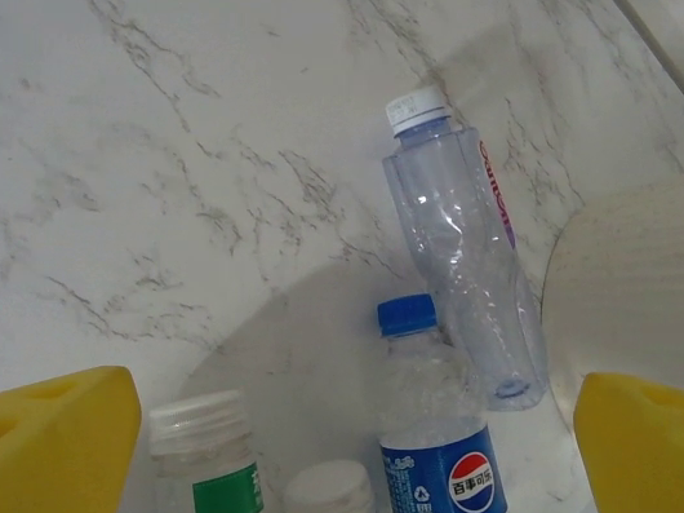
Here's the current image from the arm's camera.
camera to the bin wall at pixel [663, 281] distance pls
Report lengths in centimetres. About 28 cm
camera to the blue-label bottle at pixel [438, 460] distance pls
Report lengths in centimetres. About 24 cm
camera to the green-label bottle at pixel [213, 474] distance pls
Report lengths in centimetres. About 19 cm
